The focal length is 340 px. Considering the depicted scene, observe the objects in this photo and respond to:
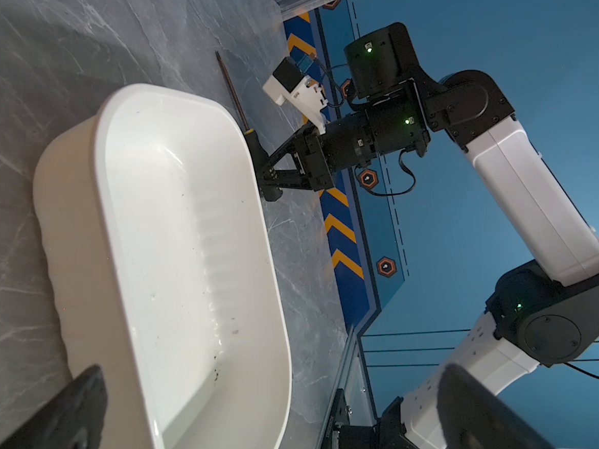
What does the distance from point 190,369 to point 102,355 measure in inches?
4.99

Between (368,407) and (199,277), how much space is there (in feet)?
2.380

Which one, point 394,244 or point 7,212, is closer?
point 7,212

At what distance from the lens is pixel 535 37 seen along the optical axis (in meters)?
0.675

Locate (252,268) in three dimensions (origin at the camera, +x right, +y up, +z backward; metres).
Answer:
(-0.043, -0.035, -0.309)

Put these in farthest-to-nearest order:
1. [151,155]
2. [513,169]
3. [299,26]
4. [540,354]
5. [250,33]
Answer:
[299,26] > [250,33] > [540,354] > [513,169] > [151,155]

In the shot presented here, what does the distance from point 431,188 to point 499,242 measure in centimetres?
17.5

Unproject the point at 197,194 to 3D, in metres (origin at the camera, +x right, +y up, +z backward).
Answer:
(-0.094, 0.026, -0.305)

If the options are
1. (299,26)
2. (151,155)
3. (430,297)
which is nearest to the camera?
(151,155)

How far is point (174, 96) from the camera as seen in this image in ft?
0.661

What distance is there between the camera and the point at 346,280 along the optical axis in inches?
34.21

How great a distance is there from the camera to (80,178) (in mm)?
150

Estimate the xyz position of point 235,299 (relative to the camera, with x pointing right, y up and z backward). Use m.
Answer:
(-0.059, -0.062, -0.318)

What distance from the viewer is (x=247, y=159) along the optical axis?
0.950ft

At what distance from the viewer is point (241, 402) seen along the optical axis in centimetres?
30.0

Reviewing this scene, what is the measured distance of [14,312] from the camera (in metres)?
0.165

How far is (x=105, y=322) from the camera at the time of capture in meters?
0.158

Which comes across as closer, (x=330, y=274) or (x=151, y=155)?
(x=151, y=155)

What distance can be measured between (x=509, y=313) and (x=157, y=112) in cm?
41.6

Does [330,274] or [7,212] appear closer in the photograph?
[7,212]

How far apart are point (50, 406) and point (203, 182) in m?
0.238

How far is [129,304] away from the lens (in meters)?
0.152

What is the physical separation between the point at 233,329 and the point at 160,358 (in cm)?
8.3
